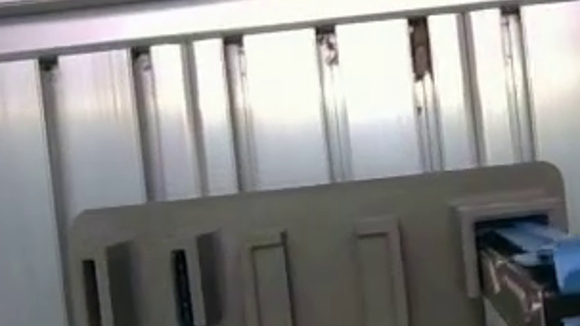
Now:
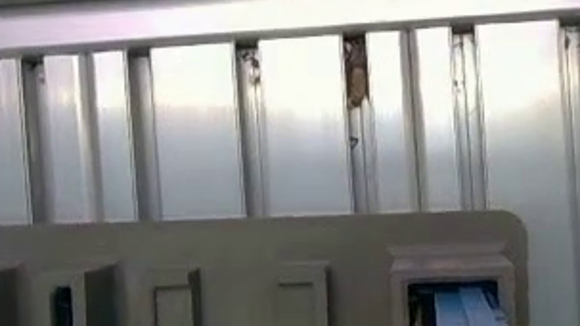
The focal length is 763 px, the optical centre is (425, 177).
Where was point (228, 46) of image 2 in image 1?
[309, 32]
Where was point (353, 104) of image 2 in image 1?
[417, 78]
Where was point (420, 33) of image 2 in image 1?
[473, 15]
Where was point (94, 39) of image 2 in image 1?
[194, 30]
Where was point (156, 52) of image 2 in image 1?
[247, 39]
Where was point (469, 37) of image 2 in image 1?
[515, 17]
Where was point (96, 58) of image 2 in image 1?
[196, 46]
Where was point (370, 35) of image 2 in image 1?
[431, 18]
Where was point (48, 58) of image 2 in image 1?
[154, 48]
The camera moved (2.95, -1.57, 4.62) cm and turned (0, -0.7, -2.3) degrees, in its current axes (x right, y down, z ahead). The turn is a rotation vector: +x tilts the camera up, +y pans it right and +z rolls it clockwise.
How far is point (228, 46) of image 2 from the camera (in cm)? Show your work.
Match in image 1: (309, 32)
Lens distortion: small
With the camera's turn undone = (309, 32) rotated by (0, 0.7, 2.3) degrees = (324, 28)
Disparity in x = 324 - 228 = 96 px
Pixels from centre = 324 - 425 = -101 px
Depth = (focal length · move right - pixels from centre · move ahead) / disparity = (763 · 2.95 - (-101) · 4.62) / 96 = (2250.85 - (-466.62)) / 96 = 2717.47 / 96 = 28.3 cm
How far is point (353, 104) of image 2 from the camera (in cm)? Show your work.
Match in image 1: (417, 78)
Lens distortion: small
With the camera's turn undone = (417, 78) rotated by (0, 0.7, 2.3) degrees = (430, 78)
Disparity in x = 430 - 353 = 77 px
Pixels from centre = 430 - 425 = 5 px
Depth = (focal length · move right - pixels from centre · move ahead) / disparity = (763 · 2.95 - 5 · 4.62) / 77 = (2250.85 - 23.1) / 77 = 2227.75 / 77 = 28.9 cm
